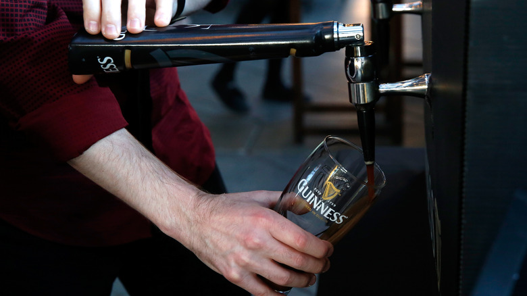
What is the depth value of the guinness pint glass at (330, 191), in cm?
71.0 centimeters.

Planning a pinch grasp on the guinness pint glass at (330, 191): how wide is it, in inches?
2.8 inches.

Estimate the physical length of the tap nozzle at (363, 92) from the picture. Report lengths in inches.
4.1 inches.

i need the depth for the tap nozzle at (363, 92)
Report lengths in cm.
70.7 centimeters.

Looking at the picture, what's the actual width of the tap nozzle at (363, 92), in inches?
1.0 inches.

